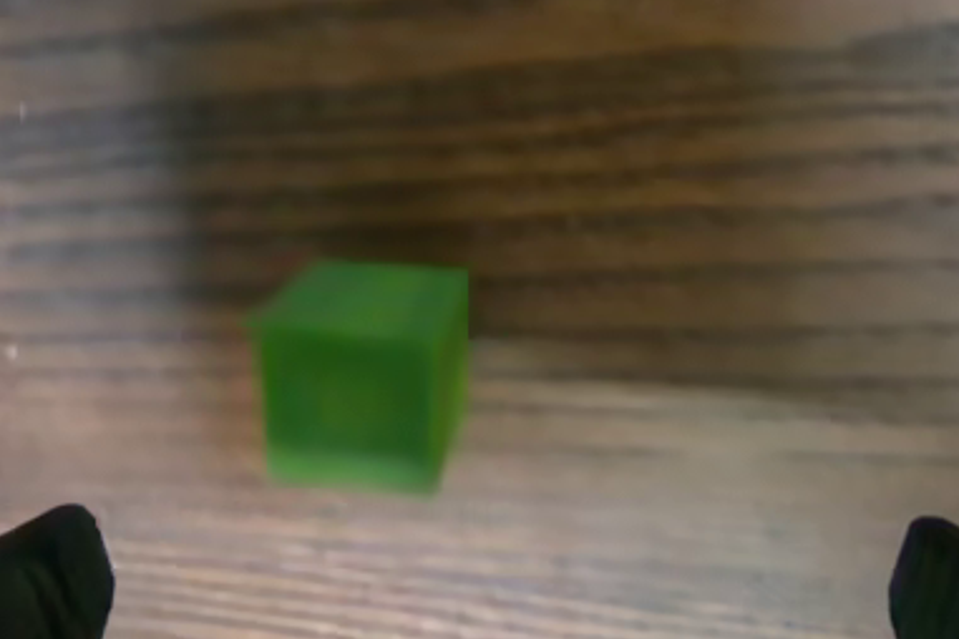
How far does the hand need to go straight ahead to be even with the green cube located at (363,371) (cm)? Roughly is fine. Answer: Roughly 2 centimeters
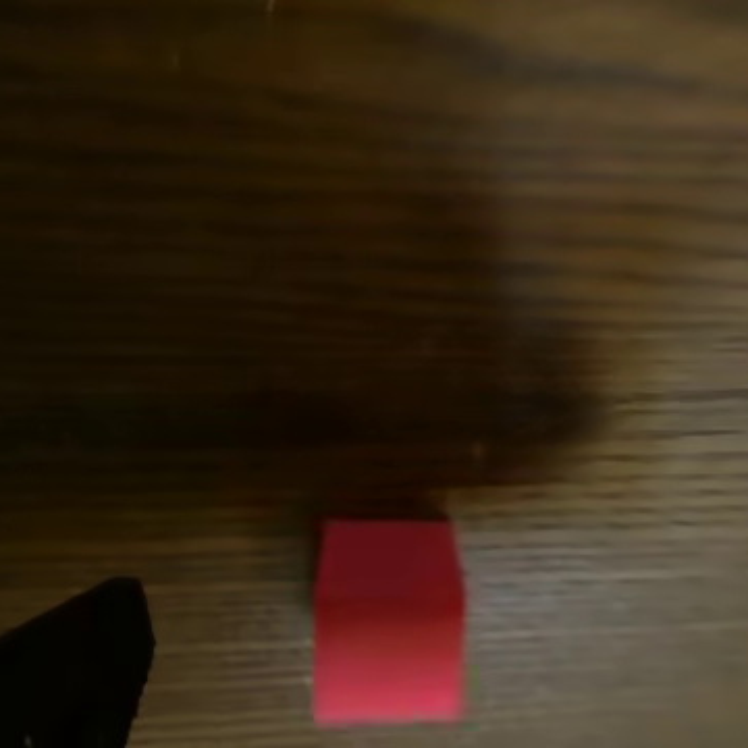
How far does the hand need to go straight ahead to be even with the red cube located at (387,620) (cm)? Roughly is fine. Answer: Roughly 1 centimeter
